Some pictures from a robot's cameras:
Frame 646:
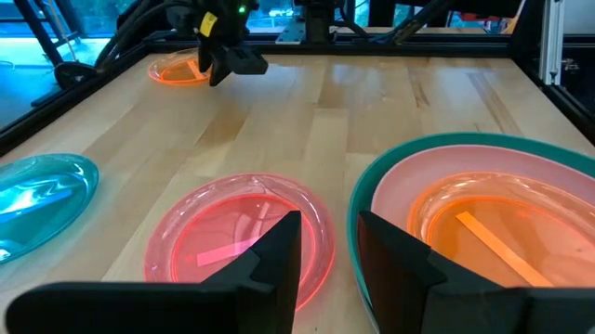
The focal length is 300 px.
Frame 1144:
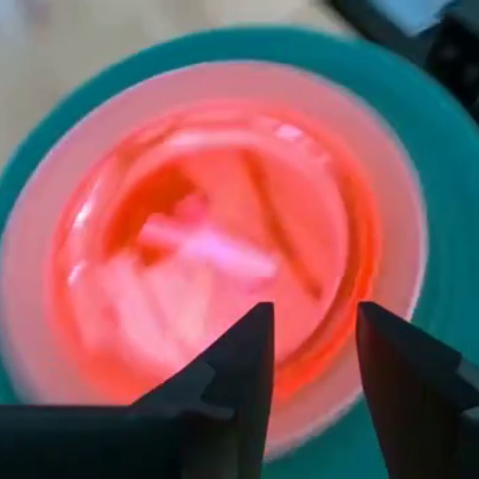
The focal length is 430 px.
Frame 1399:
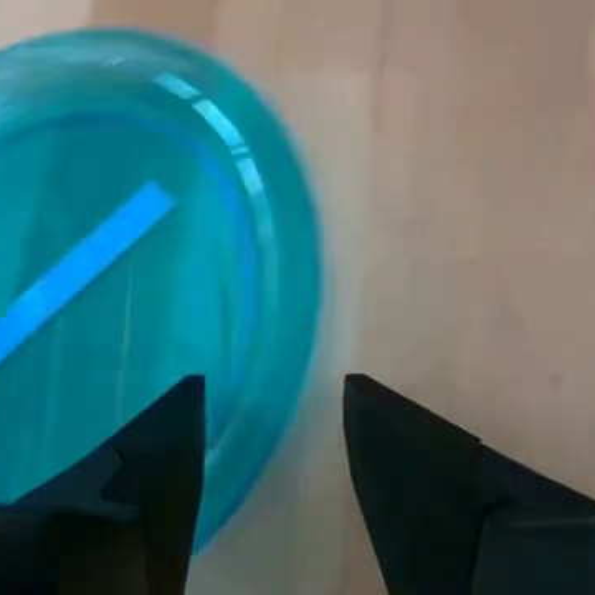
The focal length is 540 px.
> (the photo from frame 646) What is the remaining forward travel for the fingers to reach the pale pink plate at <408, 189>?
145 mm
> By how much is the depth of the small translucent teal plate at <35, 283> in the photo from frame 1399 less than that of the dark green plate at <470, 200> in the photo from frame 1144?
44 mm
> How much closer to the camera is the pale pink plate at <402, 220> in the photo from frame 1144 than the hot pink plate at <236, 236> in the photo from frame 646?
91 mm
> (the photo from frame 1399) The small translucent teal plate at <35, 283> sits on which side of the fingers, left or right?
left
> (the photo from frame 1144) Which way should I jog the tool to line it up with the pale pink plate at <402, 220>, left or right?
right
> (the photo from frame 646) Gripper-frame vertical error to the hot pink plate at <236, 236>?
down 94 mm
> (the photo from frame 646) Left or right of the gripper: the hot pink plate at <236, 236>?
left
